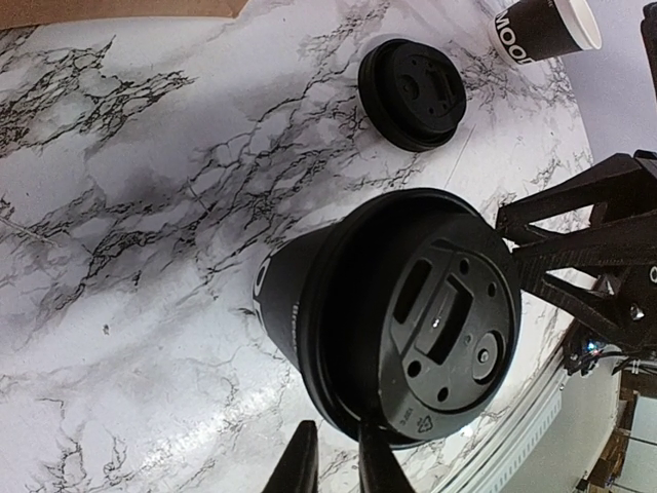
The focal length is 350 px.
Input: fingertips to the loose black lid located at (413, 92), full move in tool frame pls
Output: right: 5.3 cm; up: 9.7 cm; forward: 18.5 cm
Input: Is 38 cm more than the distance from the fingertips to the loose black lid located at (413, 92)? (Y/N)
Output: Y
